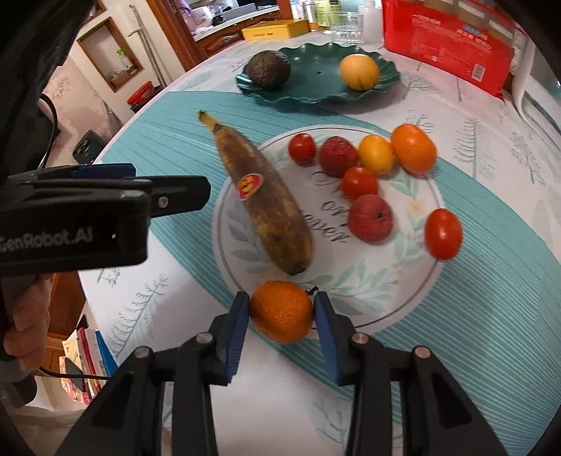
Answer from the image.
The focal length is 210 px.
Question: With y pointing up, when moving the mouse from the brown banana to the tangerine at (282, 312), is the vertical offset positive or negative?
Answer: negative

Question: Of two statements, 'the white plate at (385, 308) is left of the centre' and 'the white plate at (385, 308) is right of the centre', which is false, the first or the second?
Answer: the first

